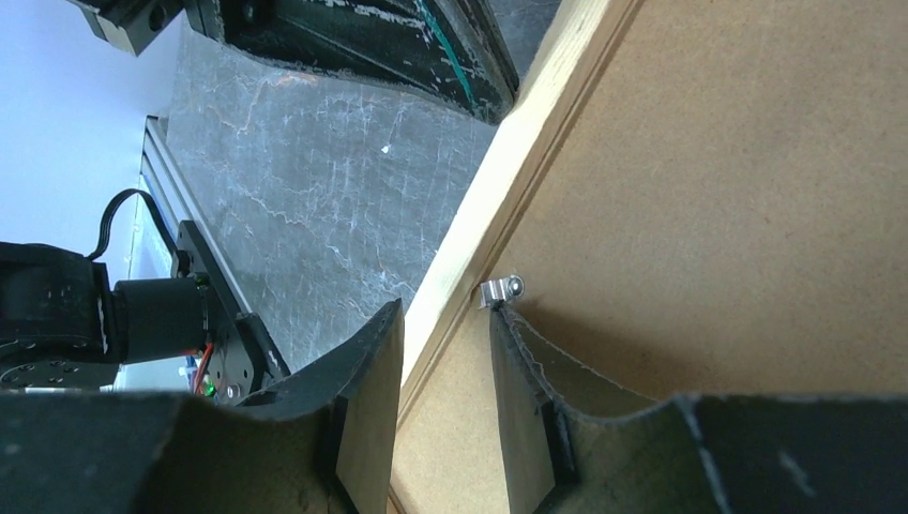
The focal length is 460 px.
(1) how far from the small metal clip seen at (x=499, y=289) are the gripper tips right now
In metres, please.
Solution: 0.019 metres
